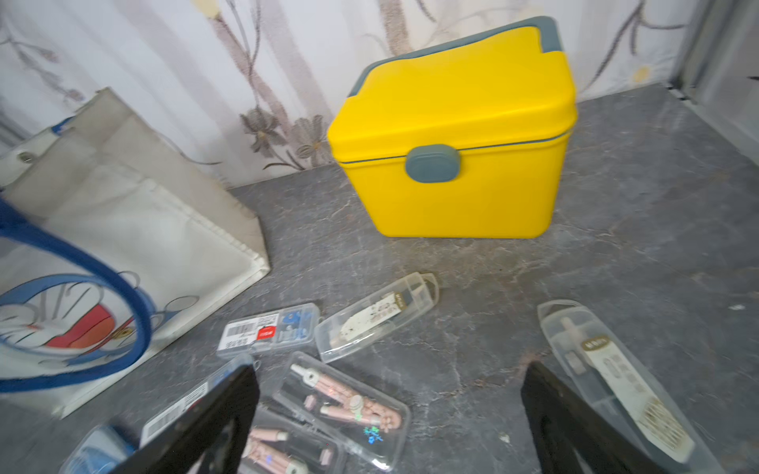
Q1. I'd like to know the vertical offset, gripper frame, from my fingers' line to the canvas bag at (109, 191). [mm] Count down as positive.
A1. -5

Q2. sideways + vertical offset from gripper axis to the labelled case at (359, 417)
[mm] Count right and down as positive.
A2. (-23, 152)

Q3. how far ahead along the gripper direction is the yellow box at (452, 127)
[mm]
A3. 157

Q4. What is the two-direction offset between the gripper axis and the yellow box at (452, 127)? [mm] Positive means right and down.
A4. (50, -62)

